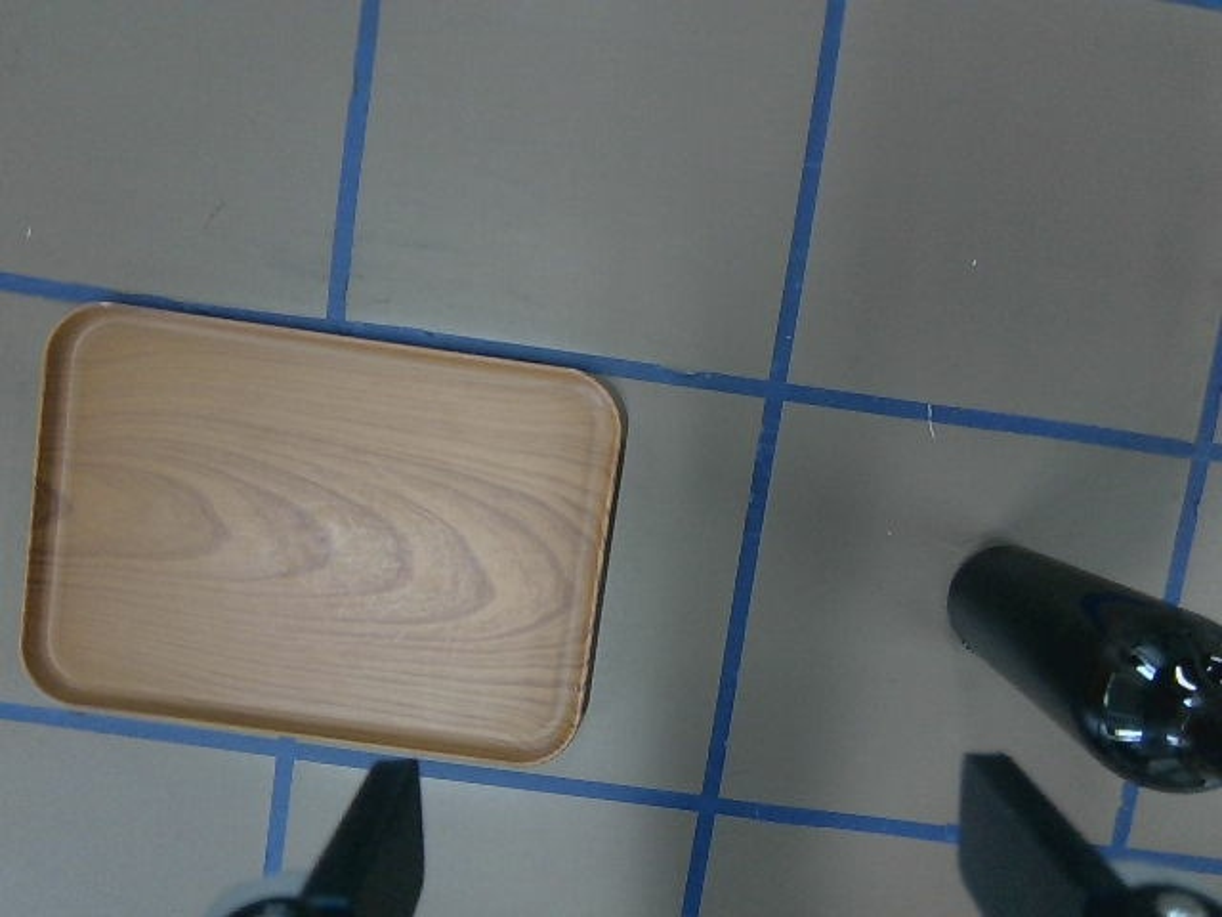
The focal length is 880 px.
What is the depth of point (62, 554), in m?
0.487
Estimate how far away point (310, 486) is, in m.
0.487
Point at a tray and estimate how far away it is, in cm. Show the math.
Location: (302, 533)
Edge pixels: (34, 496), (599, 575)
Size in pixels = sqrt((599 - 34)^2 + (575 - 496)^2) = 570 px
True size: about 31.4 cm
Depth = focal length * true size / size in pixels = 880 * 31.4 / 570 = 48.5 cm
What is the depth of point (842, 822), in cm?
51.4
